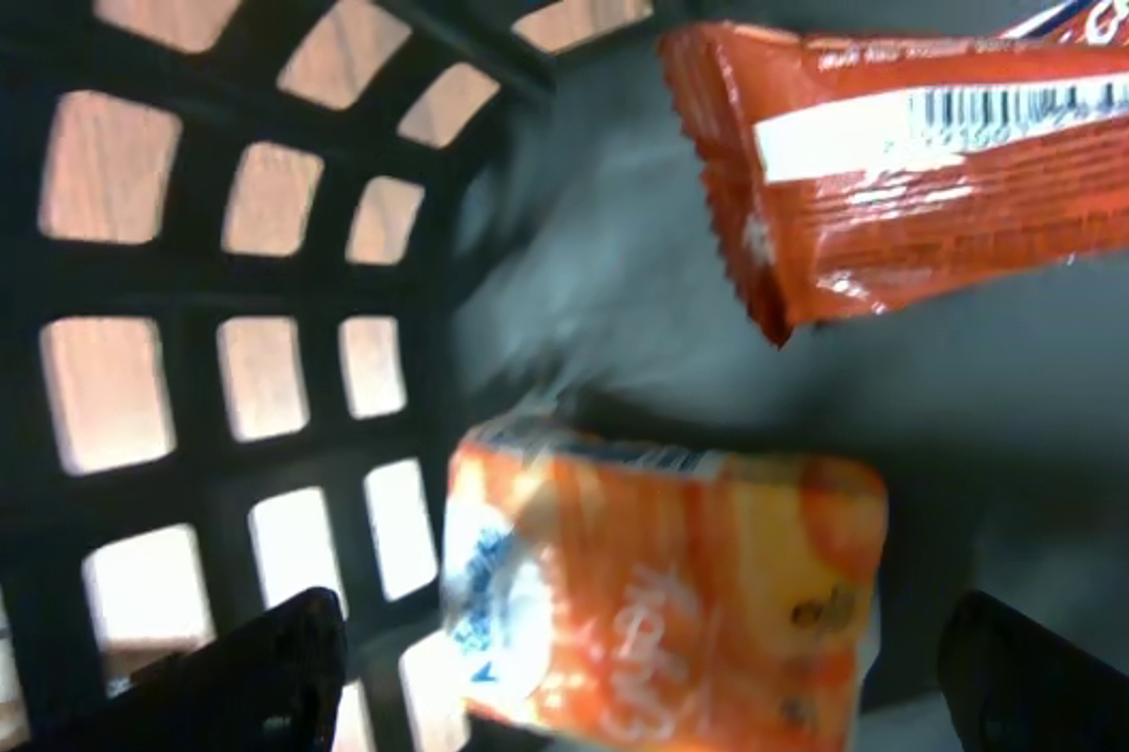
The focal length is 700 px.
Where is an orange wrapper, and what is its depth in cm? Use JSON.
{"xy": [954, 148], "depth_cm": 8.9}
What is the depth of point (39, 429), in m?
0.09
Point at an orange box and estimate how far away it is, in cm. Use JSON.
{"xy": [665, 590], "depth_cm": 10.7}
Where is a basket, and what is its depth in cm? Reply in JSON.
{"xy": [206, 367], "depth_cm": 10.4}
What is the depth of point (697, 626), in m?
0.11
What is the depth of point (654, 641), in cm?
10.8
